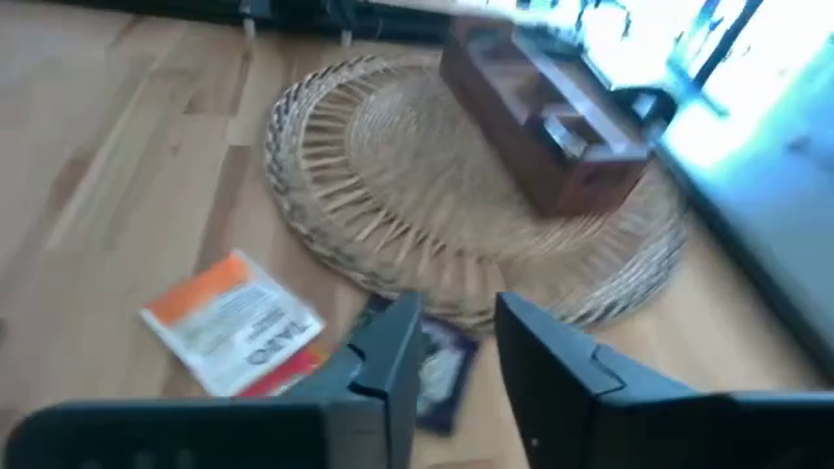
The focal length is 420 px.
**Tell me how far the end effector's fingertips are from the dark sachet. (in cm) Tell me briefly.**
Around 14.3 cm, I'd say.

